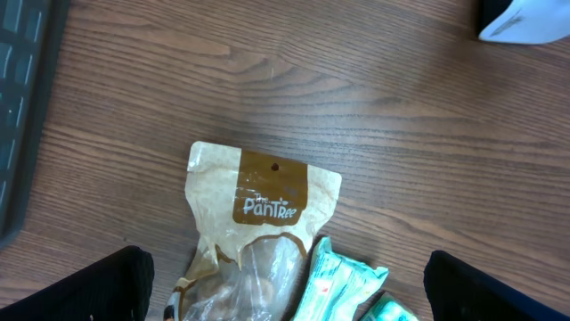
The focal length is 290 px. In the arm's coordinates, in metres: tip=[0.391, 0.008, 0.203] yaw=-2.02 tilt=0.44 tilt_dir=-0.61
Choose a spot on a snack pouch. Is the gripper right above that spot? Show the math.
Snack pouch: pixel (262, 197)
Spot straight below the gripper: (271, 196)
Gap right in the image ~ -0.009 m
Gap up in the image ~ -0.001 m
Image right, in the arm's axes = (cos(yaw), sin(yaw)) = (cos(-2.02), sin(-2.02)) = (-0.434, -0.901)
Image up, in the arm's axes = (-sin(yaw), cos(yaw)) = (0.901, -0.434)
Move = gap right * image right + gap up * image up = -0.009 * (-0.434, -0.901) + (-0.001) * (0.901, -0.434) = (0.003, 0.009) m
Goal = tip + move = (0.391, 0.008) + (0.003, 0.009) = (0.394, 0.017) m
Length of the move = sqrt(0.003**2 + 0.009**2) = 0.009 m
Lined up (within 0.02 m)? 0.009 < 0.02, so yes
